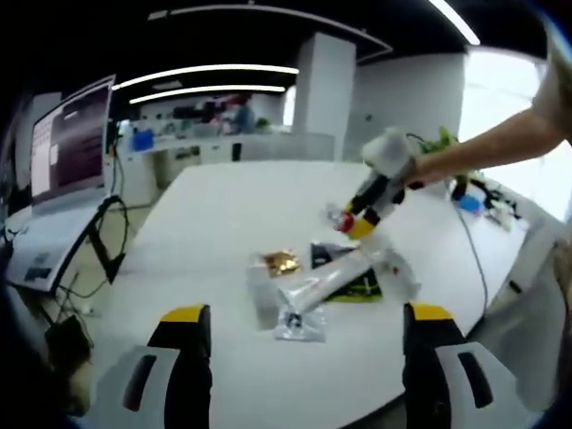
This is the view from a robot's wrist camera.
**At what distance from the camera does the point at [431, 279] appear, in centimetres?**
29.9

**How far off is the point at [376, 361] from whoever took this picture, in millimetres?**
174

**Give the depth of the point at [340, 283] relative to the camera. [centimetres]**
28.3

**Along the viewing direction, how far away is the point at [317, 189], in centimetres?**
71.9

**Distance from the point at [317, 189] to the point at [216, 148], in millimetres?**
1819

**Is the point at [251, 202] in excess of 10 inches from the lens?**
Yes.

